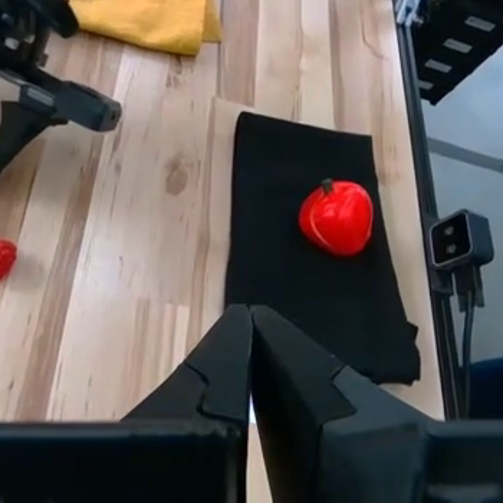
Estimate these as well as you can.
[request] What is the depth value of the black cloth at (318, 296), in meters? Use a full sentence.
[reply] The camera is separated from the black cloth at (318, 296) by 0.377 meters.
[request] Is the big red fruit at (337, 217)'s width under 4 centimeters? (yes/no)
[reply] No.
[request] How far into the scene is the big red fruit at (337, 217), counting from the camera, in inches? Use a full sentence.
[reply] The big red fruit at (337, 217) lies at roughly 14.6 inches from the camera.
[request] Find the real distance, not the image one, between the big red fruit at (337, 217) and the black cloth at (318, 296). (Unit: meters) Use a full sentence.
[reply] Measured in 3D, the distance from the big red fruit at (337, 217) to the black cloth at (318, 296) is 0.065 meters.
